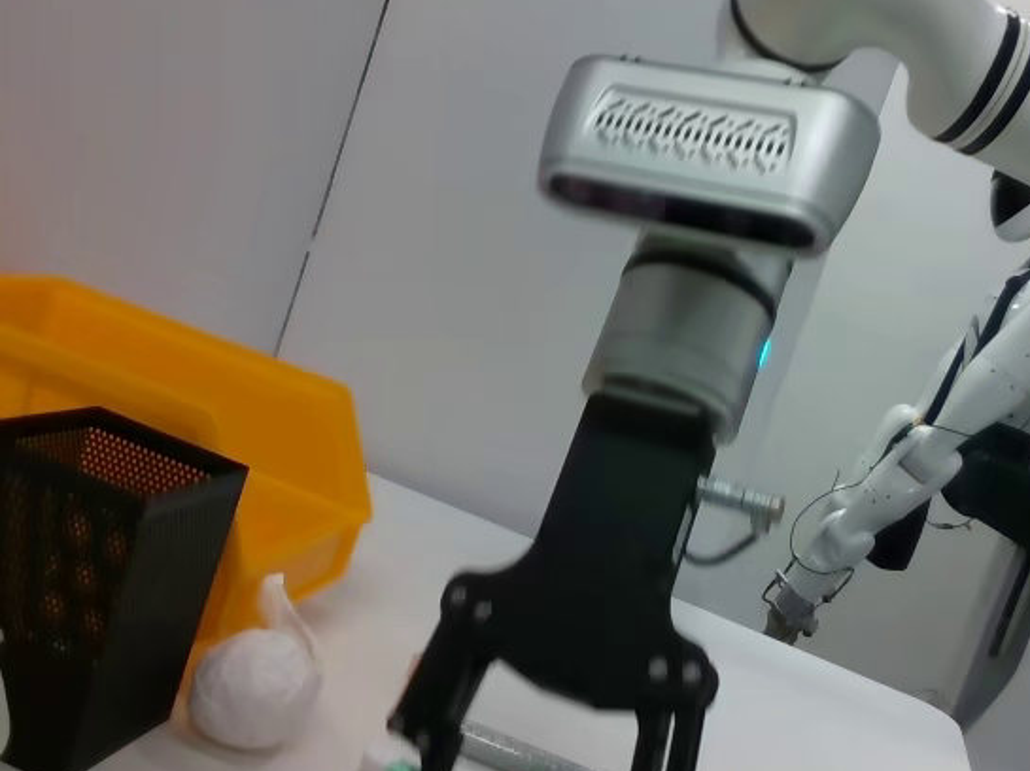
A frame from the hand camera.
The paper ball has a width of 45 mm.
